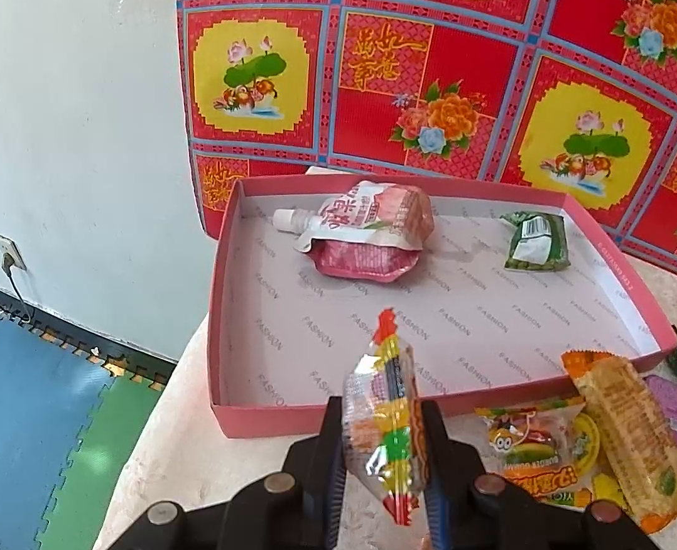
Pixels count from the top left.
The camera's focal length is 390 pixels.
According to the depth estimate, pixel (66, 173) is 0.437 metres from the camera.
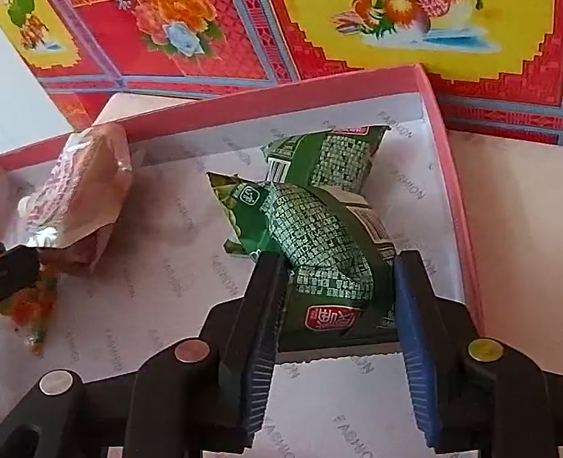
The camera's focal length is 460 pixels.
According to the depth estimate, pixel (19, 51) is 0.335 metres from the camera.
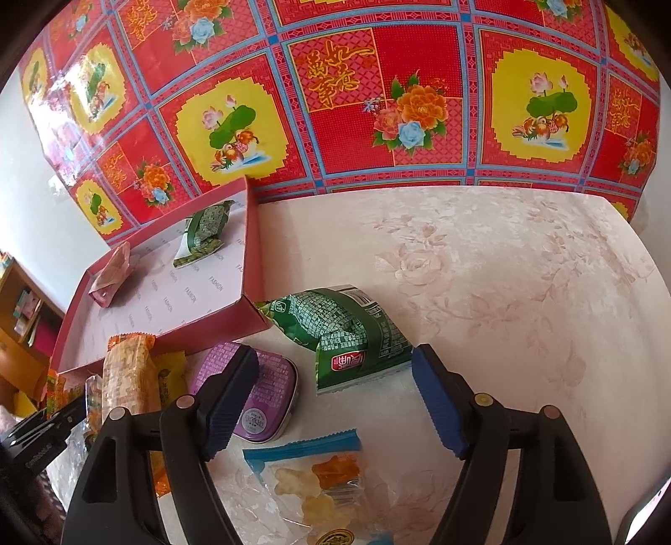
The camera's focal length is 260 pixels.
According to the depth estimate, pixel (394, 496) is 0.081 metres from the camera.
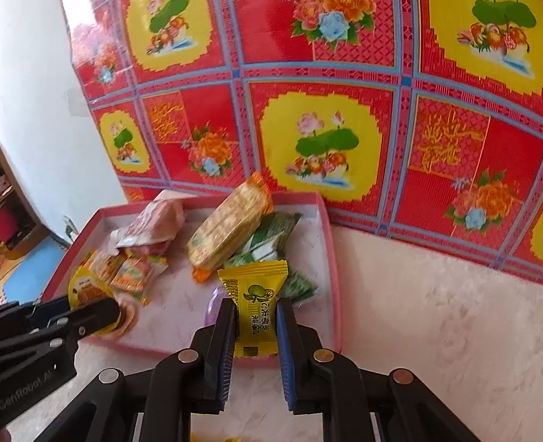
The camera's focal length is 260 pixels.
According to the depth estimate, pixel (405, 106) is 0.171 metres from the camera.
